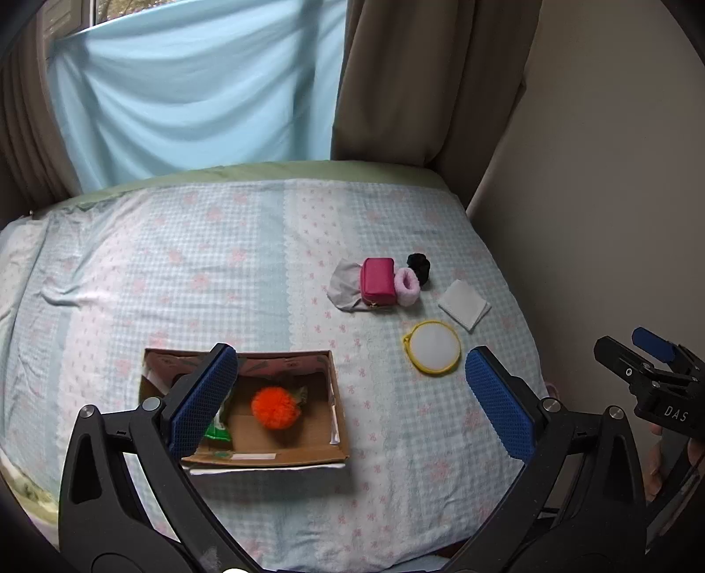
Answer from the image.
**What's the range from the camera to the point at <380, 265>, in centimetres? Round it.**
57 centimetres

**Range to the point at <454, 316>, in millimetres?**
559 millimetres

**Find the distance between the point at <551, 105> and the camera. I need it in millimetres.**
516 millimetres

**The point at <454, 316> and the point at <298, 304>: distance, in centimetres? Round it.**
33 centimetres

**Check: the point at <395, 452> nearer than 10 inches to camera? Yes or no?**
no

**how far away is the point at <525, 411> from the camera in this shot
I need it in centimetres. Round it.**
6 centimetres

